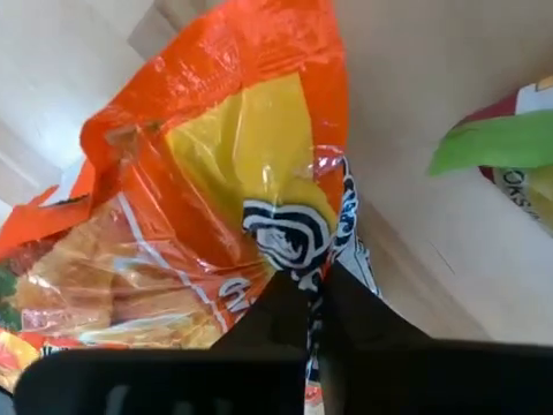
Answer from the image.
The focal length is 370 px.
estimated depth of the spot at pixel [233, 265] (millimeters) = 98
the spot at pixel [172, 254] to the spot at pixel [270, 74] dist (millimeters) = 53
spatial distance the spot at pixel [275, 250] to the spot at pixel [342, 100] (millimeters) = 35
